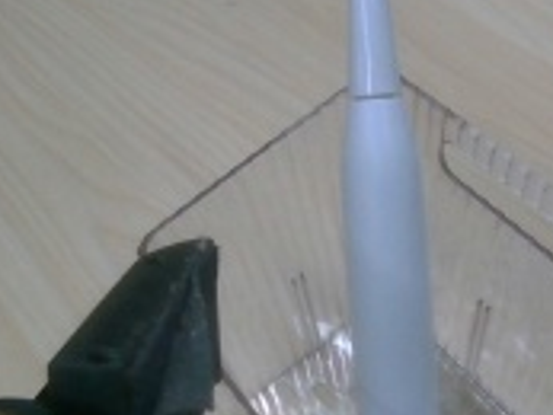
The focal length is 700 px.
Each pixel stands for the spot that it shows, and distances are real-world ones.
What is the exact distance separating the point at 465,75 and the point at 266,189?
20.3 cm

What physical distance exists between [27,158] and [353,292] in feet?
0.777

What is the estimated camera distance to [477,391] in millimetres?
254

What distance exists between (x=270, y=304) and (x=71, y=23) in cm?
27.7

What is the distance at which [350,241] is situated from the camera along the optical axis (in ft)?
0.645

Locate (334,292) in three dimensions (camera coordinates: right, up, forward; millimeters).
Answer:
(22, -32, 257)

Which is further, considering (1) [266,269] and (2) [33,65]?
(2) [33,65]

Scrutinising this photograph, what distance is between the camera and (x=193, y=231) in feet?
0.644

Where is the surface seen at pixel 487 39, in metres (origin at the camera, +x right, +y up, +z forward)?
(0.119, 0.094, 0.383)

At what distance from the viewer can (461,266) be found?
0.223 m

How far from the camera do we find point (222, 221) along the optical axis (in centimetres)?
20.2

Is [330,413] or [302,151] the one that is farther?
[330,413]

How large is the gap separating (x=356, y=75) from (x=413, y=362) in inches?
3.23

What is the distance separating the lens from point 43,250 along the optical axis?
13.14 inches

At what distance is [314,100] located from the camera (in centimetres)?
37.0

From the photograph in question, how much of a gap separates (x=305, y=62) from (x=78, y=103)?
0.414ft

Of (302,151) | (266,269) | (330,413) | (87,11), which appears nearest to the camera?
(302,151)

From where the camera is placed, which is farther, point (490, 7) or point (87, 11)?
point (87, 11)

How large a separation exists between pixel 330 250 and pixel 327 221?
0.015 meters

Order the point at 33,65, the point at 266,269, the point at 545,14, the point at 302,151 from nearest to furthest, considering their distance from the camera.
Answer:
the point at 302,151 < the point at 266,269 < the point at 545,14 < the point at 33,65

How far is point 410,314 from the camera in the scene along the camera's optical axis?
0.191 metres

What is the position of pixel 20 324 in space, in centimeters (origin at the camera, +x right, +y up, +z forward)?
(-10.8, -5.1, 30.9)

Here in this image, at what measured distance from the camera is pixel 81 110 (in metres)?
0.392
